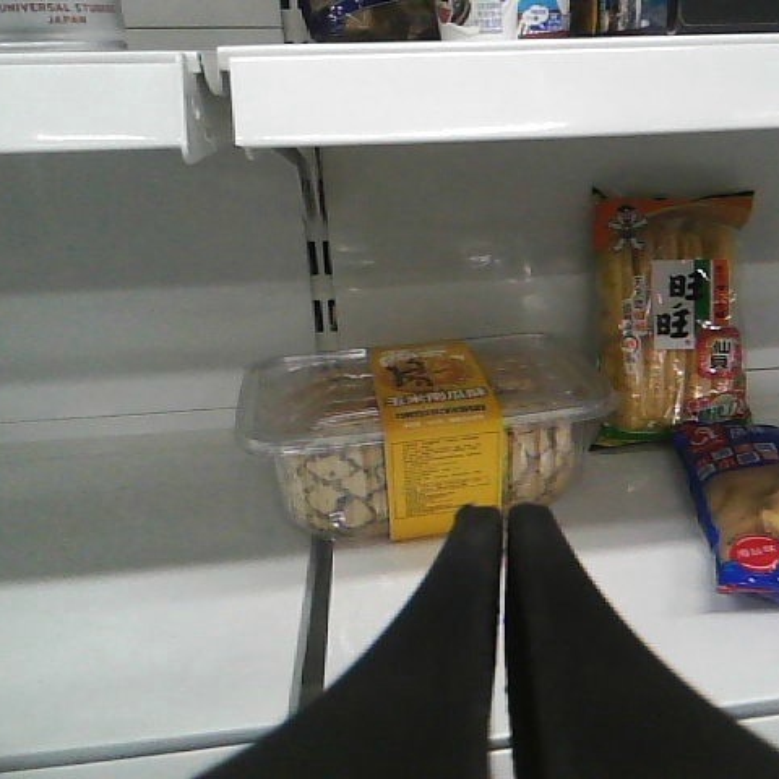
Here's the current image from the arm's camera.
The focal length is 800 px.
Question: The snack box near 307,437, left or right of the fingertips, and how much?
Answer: I'd say 0.116 meters to the left.

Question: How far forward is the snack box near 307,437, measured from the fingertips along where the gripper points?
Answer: 0.333 meters in the pointing direction.

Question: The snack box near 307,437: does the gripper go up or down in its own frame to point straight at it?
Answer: The gripper should go down.

